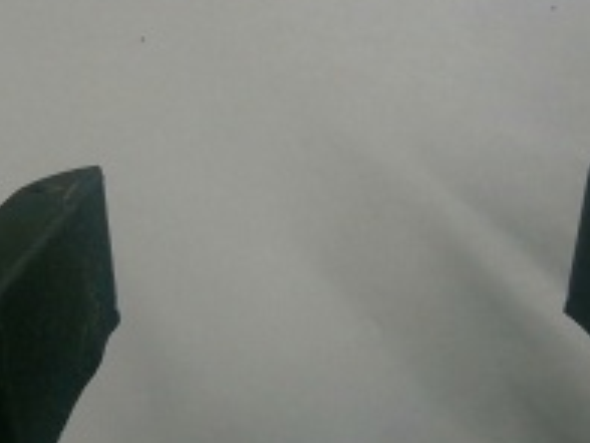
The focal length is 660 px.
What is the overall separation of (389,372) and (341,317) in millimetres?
16

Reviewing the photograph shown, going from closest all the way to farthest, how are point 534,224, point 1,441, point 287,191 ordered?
1. point 1,441
2. point 534,224
3. point 287,191

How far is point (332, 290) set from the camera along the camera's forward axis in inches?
5.66

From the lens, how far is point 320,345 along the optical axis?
0.459ft

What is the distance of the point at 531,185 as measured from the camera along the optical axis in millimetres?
139

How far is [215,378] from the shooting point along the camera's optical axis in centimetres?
14.5

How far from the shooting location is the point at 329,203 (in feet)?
0.498

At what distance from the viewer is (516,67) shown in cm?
15.0

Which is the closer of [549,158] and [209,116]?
[549,158]

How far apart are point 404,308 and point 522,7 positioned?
7.8cm

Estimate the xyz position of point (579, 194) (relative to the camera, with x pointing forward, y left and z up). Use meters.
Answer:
(0.135, -0.059, 0.006)

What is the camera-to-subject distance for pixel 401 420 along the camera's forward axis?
5.10 inches

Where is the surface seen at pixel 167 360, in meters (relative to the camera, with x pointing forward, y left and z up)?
(0.150, 0.029, -0.032)

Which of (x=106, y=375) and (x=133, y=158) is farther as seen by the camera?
(x=133, y=158)

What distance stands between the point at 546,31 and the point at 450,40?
2.2cm

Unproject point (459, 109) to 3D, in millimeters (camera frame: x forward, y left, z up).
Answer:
(150, -38, 26)

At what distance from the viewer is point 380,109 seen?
157 millimetres

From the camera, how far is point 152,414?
0.146 metres

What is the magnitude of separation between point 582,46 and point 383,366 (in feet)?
0.277

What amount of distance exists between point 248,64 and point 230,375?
0.081 m

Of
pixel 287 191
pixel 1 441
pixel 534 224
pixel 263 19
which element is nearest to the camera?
pixel 1 441

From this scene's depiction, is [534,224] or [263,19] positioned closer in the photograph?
[534,224]
